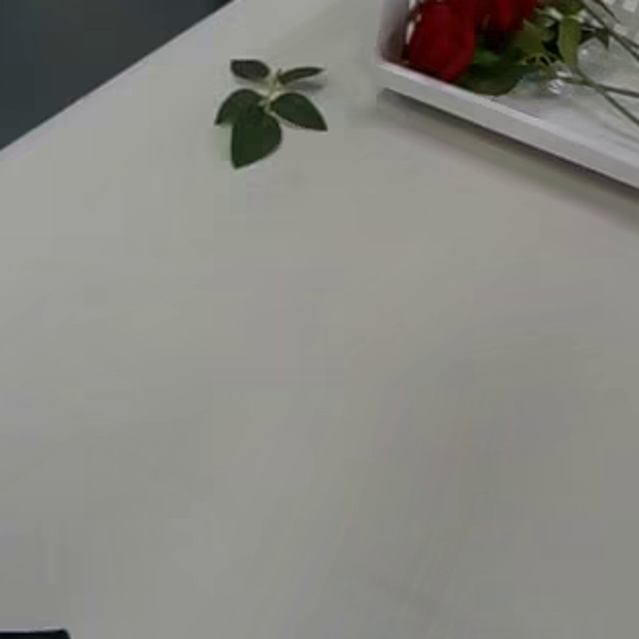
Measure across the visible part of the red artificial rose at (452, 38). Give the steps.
Real size ≈ 6.1 cm
Opposite edges: (416, 26), (475, 47)
Size in the image = √((475 − 416)² + (47 − 26)²) = 63 px
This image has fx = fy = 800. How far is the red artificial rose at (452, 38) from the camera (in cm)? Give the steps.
Distance = focal length × real size / size in the image = 800 × 6.1 / 63 = 77.5 cm
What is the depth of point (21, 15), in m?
2.16
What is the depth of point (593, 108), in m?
0.81
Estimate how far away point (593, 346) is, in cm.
58.5
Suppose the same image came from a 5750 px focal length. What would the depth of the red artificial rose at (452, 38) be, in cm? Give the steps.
Distance = focal length × real size / size in the image = 5750 × 6.1 / 63 = 556.7 cm
